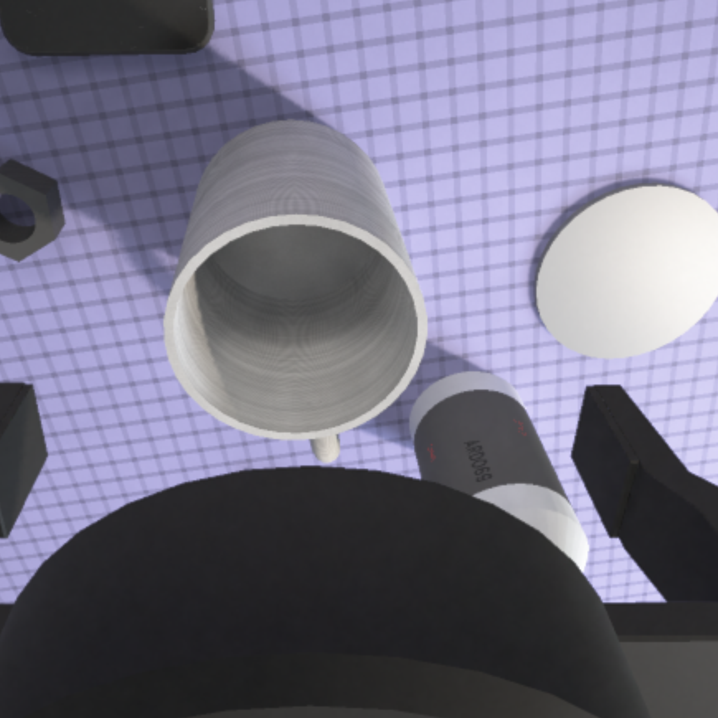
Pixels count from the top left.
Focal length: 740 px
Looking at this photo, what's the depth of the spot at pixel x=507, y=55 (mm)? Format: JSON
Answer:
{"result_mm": 279}
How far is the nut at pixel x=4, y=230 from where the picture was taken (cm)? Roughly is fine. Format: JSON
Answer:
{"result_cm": 29}
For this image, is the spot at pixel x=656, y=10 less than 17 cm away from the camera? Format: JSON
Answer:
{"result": false}
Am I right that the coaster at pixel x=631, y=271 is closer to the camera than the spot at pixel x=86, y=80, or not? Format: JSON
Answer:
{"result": false}
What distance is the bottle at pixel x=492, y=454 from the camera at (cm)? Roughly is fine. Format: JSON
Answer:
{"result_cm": 31}
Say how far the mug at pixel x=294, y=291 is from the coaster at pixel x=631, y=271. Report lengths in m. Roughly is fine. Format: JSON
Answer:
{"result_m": 0.15}
